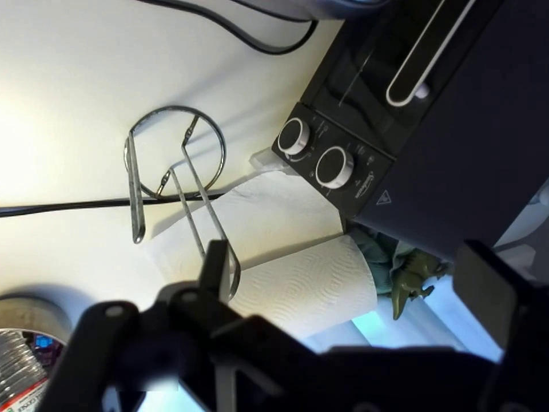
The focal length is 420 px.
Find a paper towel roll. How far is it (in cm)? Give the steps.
Pixel: (309, 289)
Endpoints: (288, 256), (315, 332)
Span in the image = √((315 - 288)² + (332 - 256)²) = 81 px
Real span ≈ 11.4 cm
Distance from the camera = focal length × real span / span in the image = 420 × 11.4 / 81 = 59.1 cm
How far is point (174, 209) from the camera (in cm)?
56.1
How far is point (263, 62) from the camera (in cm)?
50.2
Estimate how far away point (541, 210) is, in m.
0.800
